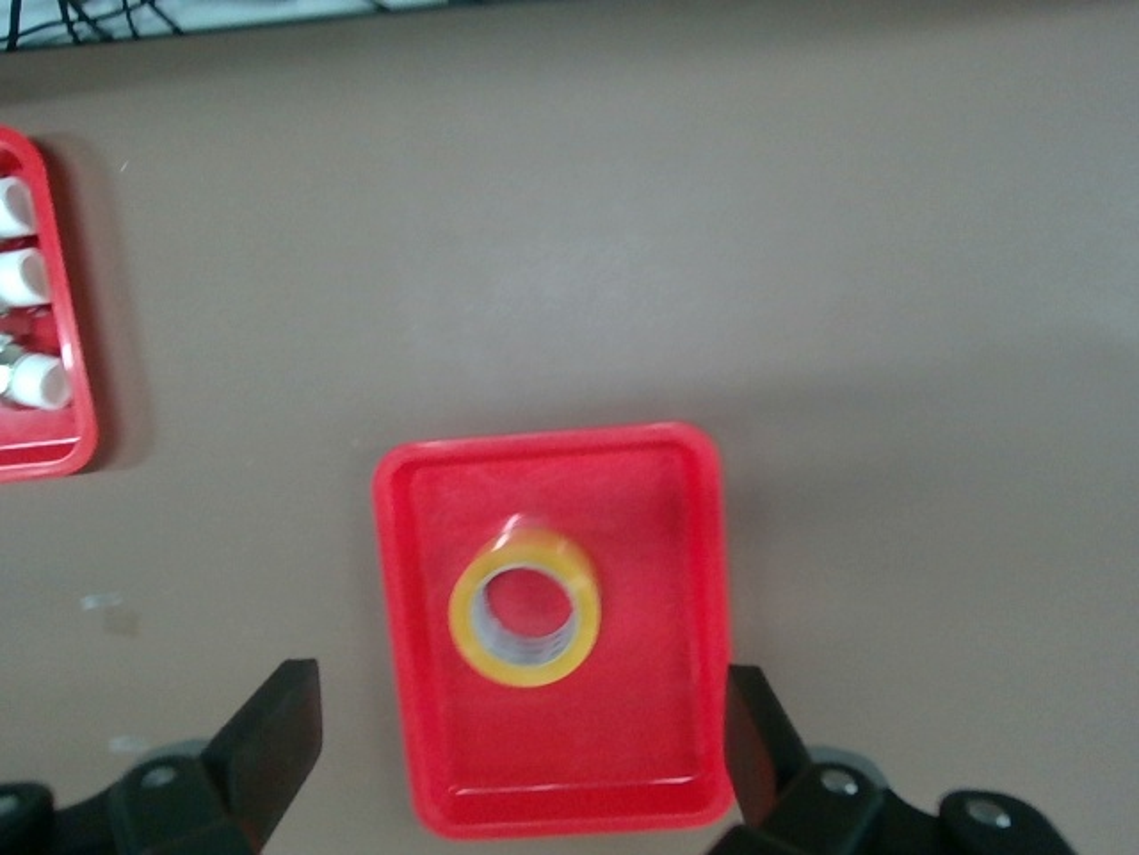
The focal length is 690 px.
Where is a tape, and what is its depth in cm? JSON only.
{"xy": [508, 658], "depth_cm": 52.8}
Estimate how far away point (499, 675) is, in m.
0.522
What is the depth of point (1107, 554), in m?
0.539
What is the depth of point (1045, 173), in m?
0.505
